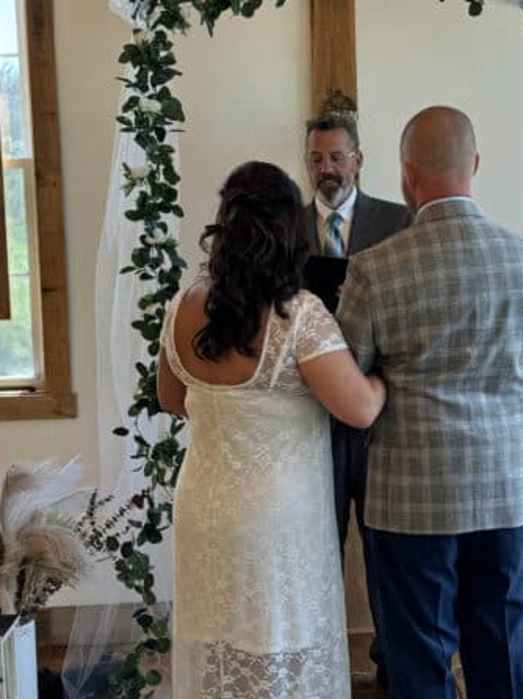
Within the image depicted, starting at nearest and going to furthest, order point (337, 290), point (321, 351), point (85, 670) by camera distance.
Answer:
point (321, 351), point (337, 290), point (85, 670)

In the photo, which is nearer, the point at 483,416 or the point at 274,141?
the point at 483,416

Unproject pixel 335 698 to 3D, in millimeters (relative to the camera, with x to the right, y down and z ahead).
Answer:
(164, 758, 2739)

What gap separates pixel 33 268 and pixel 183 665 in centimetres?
218

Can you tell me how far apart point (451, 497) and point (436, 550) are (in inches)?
5.2

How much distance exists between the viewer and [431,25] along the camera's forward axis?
440cm

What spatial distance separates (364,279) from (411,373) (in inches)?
8.8

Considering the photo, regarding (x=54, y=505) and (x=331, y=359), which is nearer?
(x=331, y=359)

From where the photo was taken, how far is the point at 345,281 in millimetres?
2711

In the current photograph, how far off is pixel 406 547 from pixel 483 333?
491 millimetres

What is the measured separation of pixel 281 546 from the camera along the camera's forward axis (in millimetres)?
2633

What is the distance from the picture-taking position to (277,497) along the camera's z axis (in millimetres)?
2628

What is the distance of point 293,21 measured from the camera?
14.4ft

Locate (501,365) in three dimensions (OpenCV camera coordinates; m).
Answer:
(0.52, 0.04, 2.66)

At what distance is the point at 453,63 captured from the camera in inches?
174

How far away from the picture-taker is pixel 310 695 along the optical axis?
2684mm

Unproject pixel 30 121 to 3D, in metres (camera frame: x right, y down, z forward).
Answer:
(-0.82, -0.81, 4.49)

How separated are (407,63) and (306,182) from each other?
565 millimetres

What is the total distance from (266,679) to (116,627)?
1866 millimetres

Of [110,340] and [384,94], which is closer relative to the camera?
[110,340]

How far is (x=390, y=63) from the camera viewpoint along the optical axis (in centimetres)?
441

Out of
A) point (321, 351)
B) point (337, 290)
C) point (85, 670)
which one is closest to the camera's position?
point (321, 351)

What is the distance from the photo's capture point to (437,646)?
2.70 meters
